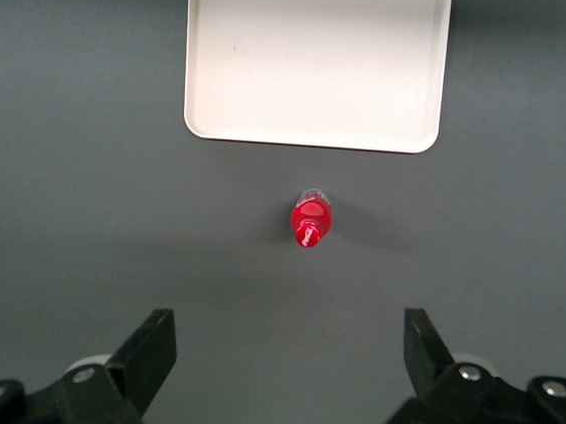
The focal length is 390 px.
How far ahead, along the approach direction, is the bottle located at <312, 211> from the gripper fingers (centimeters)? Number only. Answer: 31.2
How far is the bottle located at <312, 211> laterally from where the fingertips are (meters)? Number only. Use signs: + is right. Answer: 0.012
